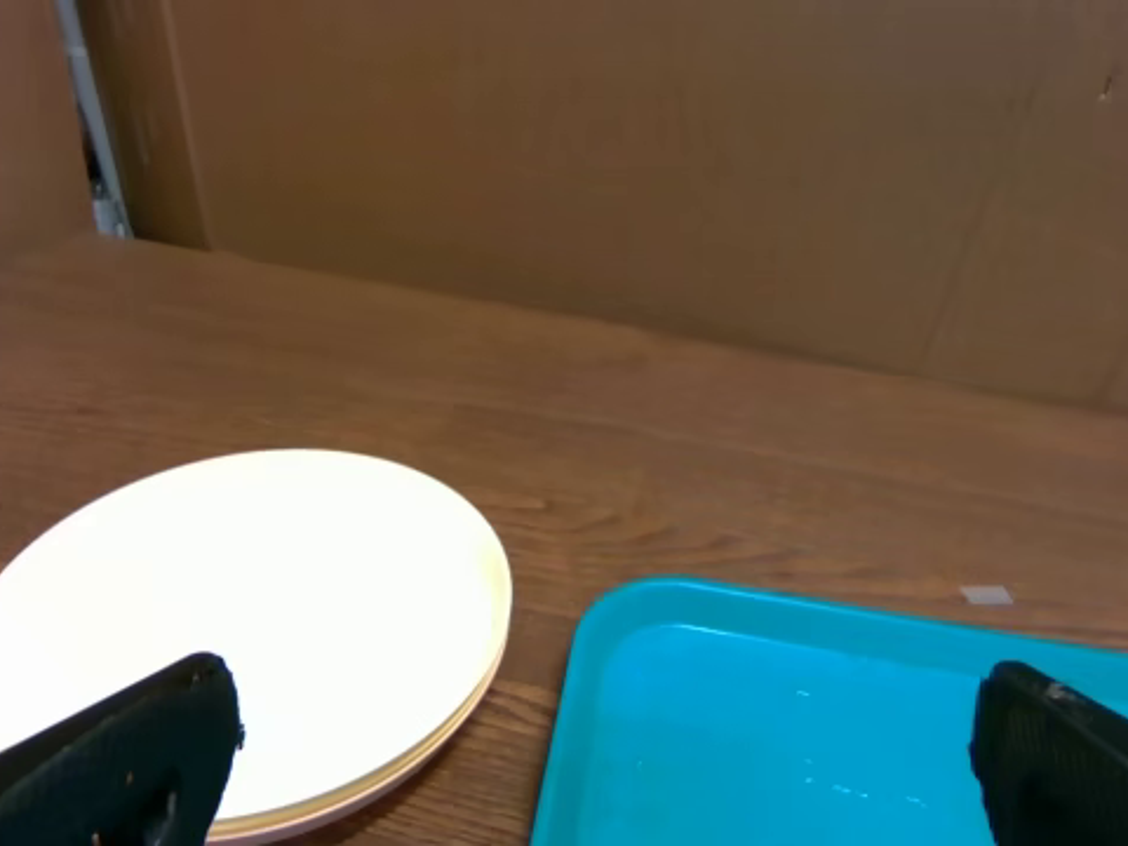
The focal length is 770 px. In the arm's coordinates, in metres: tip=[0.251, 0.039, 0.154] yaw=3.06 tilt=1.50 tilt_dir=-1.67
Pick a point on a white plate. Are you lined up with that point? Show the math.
White plate: at (304, 562)
Where the gripper would land if lowered straight down: below the image
Offset right in the image ≈ -0.111 m
Offset up in the image ≈ 0.194 m
Image right, in the arm's axes = (cos(yaw), sin(yaw)) = (cos(3.06), sin(3.06)) = (-0.997, 0.082)
Image up, in the arm's axes = (-sin(yaw), cos(yaw)) = (-0.082, -0.997)
Move = offset right * image right + offset up * image up = -0.111 * (-0.997, 0.082) + 0.194 * (-0.082, -0.997) = (0.095, -0.203) m
Goal = tip + move = (0.251, 0.039) + (0.095, -0.203) = (0.346, -0.164) m
Distance to move = sqrt(0.095^2 + (-0.203)^2) = 0.224 m
Lined up (within 0.02 m)? 0.224 >= 0.02, so no
